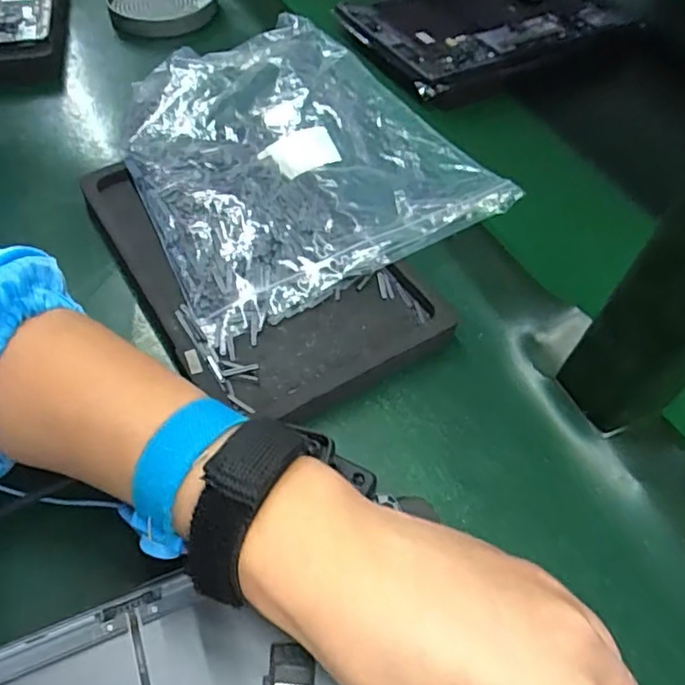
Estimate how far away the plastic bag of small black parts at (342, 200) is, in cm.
45.5
